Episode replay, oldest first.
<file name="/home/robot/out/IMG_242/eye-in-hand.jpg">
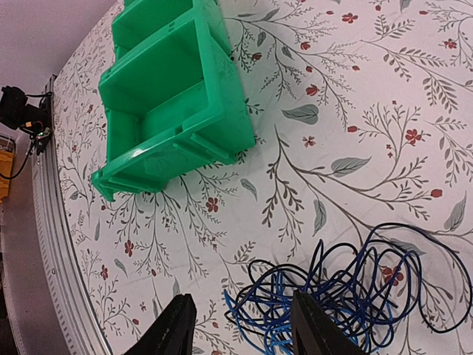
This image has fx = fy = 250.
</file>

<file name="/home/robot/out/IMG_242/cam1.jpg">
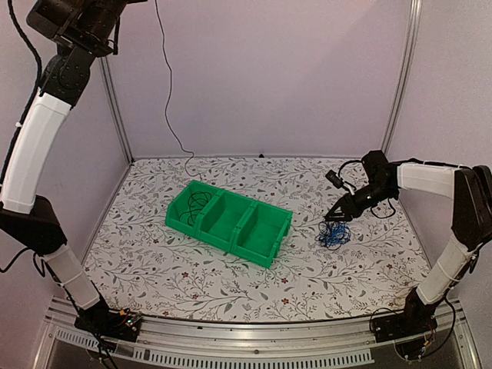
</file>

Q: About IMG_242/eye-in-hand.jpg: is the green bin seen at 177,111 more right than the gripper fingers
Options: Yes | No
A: No
